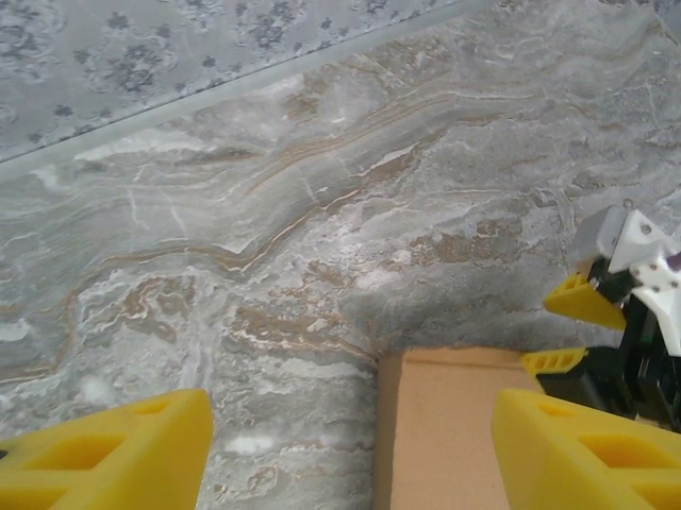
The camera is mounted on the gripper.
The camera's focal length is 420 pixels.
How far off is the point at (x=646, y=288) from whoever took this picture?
0.221 m
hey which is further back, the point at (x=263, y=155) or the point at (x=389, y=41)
The point at (x=389, y=41)
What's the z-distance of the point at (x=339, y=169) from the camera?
0.366 m
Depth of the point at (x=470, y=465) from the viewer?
0.327 m
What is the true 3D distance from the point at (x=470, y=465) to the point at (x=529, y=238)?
0.209 m
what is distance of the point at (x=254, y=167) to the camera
0.347 m
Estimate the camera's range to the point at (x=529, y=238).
0.395 m
